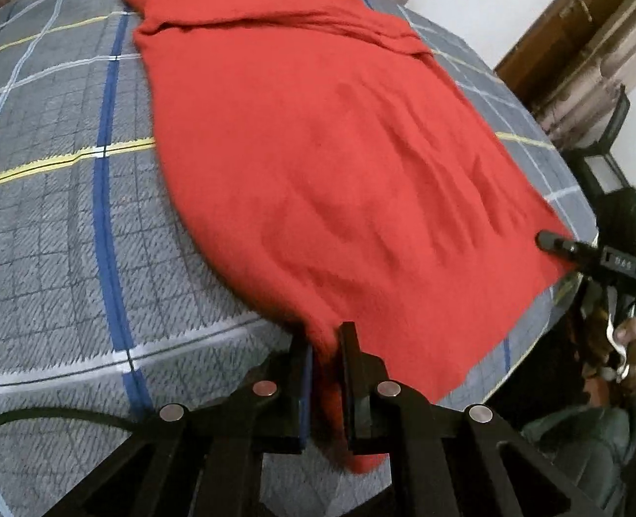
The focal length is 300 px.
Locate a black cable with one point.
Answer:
[31,413]

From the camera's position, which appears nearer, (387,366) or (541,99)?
(387,366)

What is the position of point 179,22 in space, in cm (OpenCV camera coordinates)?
(-12.2, -20.2, 18.0)

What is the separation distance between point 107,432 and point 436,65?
1.590 feet

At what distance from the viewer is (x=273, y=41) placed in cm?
22.4

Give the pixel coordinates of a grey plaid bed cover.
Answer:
[44, 223]

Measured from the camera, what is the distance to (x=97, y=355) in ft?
0.298

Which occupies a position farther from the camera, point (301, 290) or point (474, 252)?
point (474, 252)

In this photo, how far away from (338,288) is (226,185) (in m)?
0.073

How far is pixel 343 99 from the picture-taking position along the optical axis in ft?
0.689

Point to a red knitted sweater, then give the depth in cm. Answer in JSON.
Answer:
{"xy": [323, 173], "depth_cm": 16.5}

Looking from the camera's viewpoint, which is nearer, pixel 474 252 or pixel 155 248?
pixel 155 248

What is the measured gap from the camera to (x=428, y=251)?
0.171m

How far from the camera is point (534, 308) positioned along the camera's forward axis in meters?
0.208

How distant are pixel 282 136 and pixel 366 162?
55 millimetres

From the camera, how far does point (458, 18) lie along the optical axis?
0.542 meters

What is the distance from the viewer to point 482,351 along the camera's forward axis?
160mm

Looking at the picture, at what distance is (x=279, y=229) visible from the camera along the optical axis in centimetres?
14.0

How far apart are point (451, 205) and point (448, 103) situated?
0.184 metres

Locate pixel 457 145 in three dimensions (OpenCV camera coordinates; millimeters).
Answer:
(129, -104, 245)
